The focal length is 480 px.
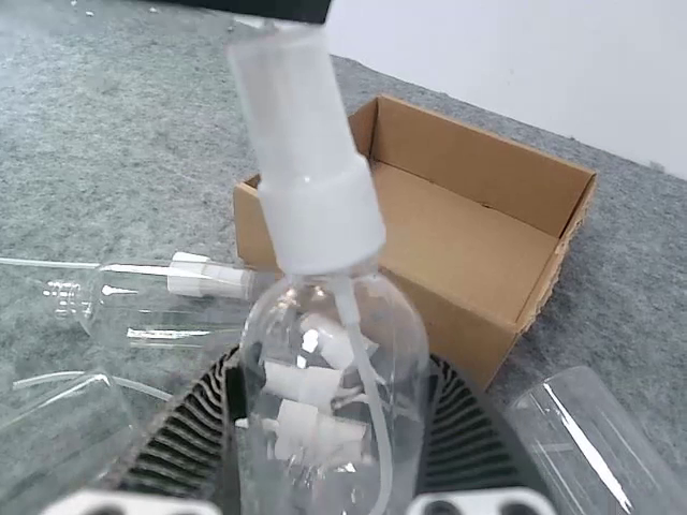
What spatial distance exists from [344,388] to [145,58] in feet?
1.575

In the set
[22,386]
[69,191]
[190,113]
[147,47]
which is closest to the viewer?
[22,386]

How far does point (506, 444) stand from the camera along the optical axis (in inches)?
3.56

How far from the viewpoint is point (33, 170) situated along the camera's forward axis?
0.337 m

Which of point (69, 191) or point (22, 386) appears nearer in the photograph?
point (22, 386)

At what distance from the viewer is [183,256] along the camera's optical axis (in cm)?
27.7

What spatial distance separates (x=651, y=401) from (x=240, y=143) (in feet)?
1.056

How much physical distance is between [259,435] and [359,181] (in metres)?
0.065

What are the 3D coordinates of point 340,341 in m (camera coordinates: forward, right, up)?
(0.109, -0.003, -0.019)

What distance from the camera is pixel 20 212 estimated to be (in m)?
0.304

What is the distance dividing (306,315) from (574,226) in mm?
216

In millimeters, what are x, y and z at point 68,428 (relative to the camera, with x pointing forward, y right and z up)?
(207, -122, -73)

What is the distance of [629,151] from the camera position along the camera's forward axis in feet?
1.383

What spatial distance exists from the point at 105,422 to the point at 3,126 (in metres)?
0.290

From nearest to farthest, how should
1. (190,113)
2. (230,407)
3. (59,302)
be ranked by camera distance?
(230,407), (59,302), (190,113)

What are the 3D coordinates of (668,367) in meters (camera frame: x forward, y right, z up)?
(0.262, 0.170, -0.059)

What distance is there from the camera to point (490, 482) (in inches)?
3.31

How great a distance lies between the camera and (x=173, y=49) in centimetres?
50.1

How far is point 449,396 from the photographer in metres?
0.110

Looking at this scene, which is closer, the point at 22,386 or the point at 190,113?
the point at 22,386

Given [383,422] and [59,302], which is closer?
[383,422]

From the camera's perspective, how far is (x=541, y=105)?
442 mm

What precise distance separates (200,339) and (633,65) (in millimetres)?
383
